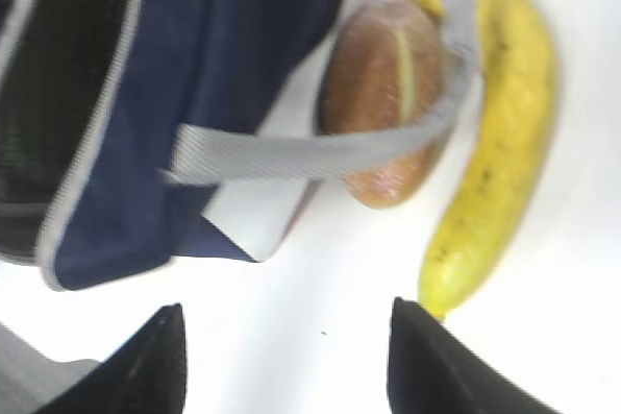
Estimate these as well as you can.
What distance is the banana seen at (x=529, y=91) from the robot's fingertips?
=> Approximately 7.5 in
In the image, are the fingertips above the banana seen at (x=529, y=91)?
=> No
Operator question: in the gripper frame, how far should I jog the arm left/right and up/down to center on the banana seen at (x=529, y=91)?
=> 4.7 in to the right, 1.3 in up
